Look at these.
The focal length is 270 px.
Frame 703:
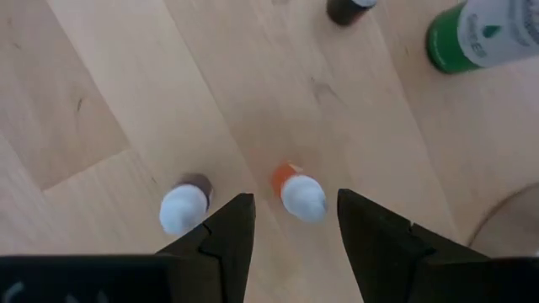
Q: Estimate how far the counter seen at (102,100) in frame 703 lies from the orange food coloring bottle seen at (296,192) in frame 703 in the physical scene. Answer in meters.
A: 0.100 m
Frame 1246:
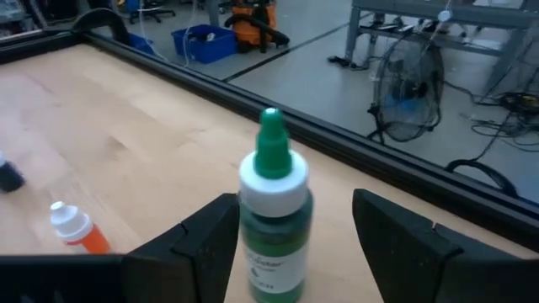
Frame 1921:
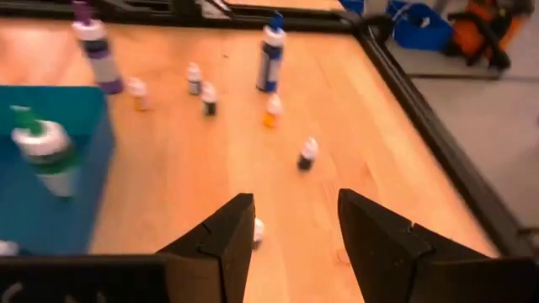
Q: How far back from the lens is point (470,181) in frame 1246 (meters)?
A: 0.203 m
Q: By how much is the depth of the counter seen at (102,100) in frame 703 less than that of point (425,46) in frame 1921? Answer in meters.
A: 2.247 m
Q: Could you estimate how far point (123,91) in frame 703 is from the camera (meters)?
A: 0.128 m
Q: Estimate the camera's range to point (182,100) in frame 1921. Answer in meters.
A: 0.407 m
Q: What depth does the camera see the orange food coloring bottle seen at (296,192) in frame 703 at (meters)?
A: 0.106 m
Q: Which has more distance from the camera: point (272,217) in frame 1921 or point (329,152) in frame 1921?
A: Point (329,152) in frame 1921
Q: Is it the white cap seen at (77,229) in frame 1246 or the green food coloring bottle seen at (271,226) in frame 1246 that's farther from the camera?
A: The white cap
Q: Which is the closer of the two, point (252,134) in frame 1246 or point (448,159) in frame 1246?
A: Point (252,134) in frame 1246
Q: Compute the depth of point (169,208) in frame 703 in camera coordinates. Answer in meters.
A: 0.098 m
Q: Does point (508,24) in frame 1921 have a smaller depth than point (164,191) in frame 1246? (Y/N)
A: N
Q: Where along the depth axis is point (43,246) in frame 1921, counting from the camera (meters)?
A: 0.255 m
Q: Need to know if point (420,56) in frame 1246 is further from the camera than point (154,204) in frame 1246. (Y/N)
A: Y
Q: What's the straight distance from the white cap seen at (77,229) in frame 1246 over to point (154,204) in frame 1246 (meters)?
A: 0.058 m
